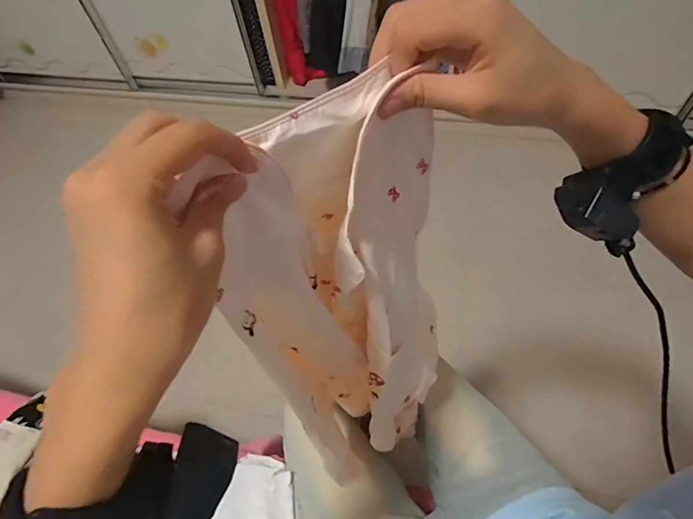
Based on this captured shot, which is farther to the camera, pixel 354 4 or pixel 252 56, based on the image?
pixel 252 56

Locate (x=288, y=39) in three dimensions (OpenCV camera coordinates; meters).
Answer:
(-0.247, -0.943, 1.748)

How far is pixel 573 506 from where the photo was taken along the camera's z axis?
488 mm

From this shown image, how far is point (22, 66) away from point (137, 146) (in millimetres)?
2601

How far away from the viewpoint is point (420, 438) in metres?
0.65

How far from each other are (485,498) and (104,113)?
2.21 m

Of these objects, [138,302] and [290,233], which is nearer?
[138,302]

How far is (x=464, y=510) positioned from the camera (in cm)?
48.8

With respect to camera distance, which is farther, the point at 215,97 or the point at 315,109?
the point at 215,97

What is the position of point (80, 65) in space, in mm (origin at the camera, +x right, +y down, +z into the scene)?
(-1292, -944, 1979)

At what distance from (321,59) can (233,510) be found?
163.4cm

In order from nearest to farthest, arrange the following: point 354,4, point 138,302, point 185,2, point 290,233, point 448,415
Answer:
point 138,302
point 290,233
point 448,415
point 354,4
point 185,2

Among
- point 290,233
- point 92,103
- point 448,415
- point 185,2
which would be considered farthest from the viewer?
point 92,103

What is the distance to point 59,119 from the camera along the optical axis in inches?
75.90

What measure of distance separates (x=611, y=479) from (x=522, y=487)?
0.79 m

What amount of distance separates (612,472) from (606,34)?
5.403 ft

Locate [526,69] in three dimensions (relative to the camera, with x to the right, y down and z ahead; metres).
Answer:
(0.097, -0.103, 0.221)

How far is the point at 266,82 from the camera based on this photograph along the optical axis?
187.3cm

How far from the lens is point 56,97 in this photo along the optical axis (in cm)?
200.5

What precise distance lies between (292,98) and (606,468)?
1.84m

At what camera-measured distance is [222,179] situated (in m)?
0.21

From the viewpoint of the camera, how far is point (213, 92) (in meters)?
1.95

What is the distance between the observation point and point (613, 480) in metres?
1.06
